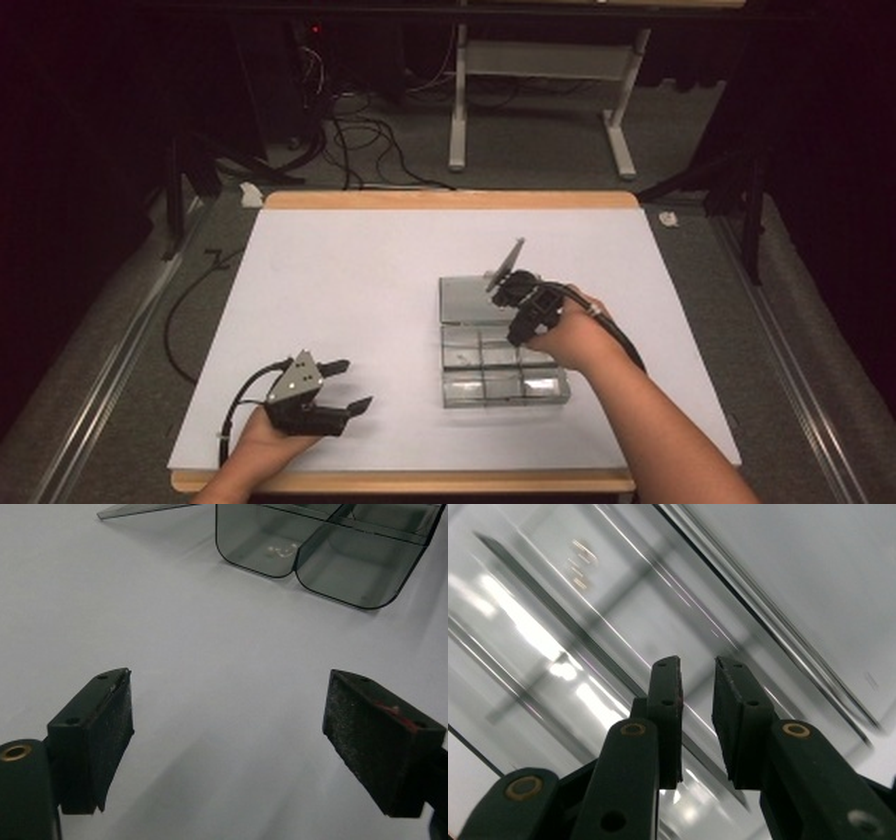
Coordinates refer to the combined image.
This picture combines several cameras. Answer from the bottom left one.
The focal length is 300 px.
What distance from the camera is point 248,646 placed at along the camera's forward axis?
172 mm

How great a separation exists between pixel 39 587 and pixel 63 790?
0.600 feet

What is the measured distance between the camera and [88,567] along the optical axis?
0.216 m

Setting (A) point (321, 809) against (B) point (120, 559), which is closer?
(A) point (321, 809)

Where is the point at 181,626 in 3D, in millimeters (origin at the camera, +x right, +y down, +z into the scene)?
(-26, -27, 179)

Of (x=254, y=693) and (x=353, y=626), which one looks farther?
(x=353, y=626)

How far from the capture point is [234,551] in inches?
9.22

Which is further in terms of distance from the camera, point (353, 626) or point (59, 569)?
point (59, 569)

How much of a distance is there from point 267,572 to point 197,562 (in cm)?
5.2

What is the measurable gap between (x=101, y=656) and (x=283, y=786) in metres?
0.112

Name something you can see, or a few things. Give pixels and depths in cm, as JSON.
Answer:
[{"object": "box", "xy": [322, 551], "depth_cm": 23.9}]

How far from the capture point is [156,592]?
0.655 ft

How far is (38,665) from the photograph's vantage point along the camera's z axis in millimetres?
153

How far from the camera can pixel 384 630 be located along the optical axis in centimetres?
18.7

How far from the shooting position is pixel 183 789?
0.118m

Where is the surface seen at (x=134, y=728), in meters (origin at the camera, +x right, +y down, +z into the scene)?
(-0.040, 0.025, 0.133)

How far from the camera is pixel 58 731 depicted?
62 millimetres
